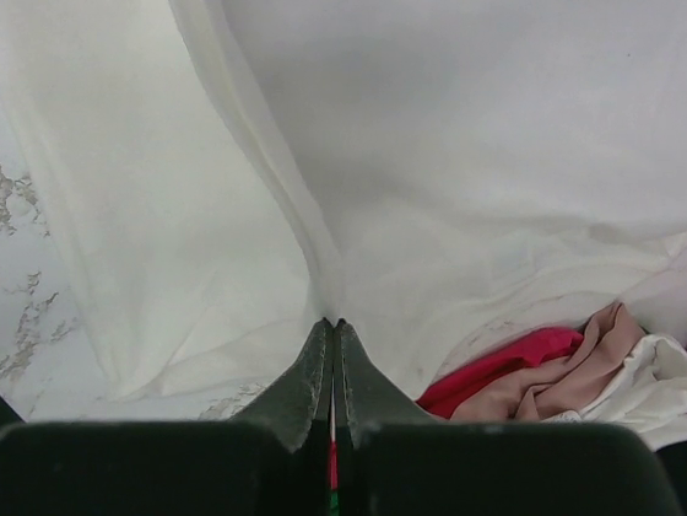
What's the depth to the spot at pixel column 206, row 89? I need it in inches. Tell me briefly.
About 6.9in from the camera.
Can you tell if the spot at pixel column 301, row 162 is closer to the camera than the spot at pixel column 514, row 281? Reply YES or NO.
YES
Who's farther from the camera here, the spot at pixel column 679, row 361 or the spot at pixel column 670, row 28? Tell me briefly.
I'd go with the spot at pixel column 679, row 361.
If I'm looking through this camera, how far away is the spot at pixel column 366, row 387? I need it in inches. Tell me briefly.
Roughly 3.7in.
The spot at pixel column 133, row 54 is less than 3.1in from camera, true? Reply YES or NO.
NO
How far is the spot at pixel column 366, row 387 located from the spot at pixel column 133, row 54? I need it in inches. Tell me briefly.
My estimate is 5.5in.
